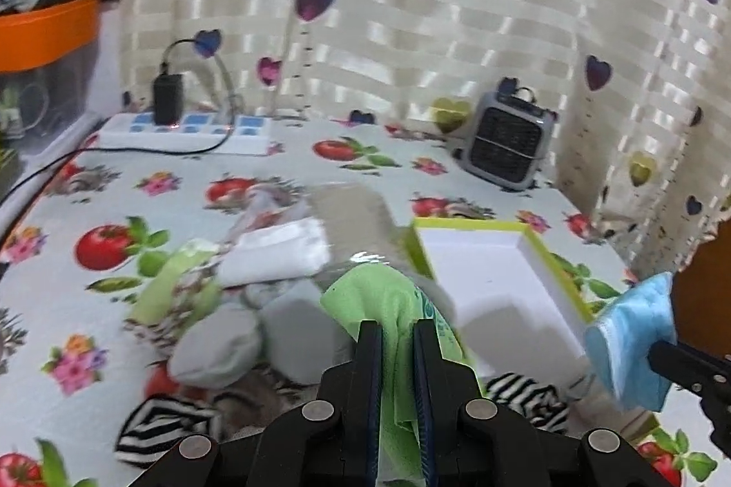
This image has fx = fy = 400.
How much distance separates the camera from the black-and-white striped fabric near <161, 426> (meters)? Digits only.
0.192
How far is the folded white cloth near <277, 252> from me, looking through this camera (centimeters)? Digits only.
26.4
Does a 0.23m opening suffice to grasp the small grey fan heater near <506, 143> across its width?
yes
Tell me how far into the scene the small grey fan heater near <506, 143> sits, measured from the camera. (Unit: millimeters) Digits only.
564
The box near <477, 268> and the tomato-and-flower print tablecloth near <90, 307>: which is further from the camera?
box
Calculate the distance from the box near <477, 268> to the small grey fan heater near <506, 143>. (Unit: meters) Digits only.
0.237
